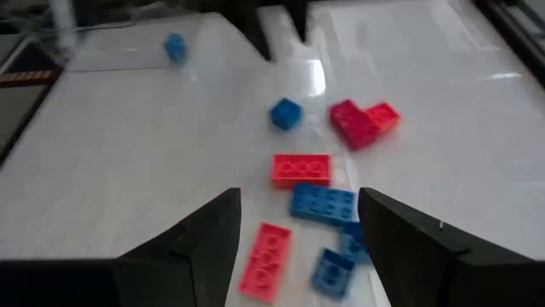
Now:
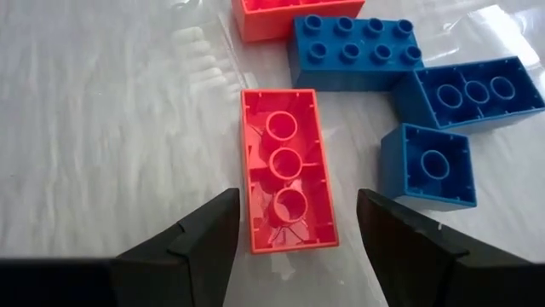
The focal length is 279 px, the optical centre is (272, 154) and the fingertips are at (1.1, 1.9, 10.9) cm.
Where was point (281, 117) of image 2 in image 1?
[273, 238]
